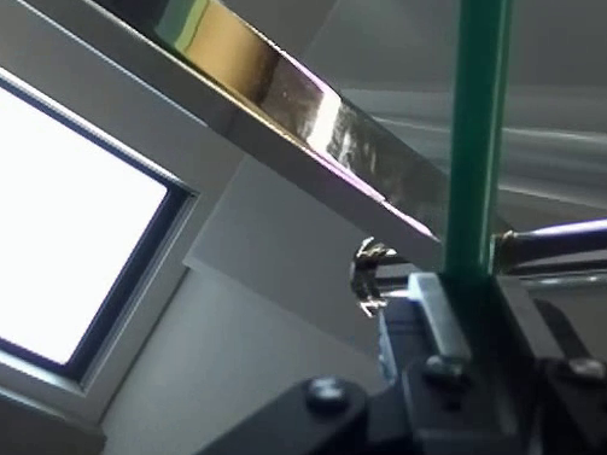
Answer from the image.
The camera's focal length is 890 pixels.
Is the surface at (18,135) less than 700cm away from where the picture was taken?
yes

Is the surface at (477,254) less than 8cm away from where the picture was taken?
no

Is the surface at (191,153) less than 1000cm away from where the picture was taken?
yes

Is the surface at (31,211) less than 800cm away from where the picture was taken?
yes

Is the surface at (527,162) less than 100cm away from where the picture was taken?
no

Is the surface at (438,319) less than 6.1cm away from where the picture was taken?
no

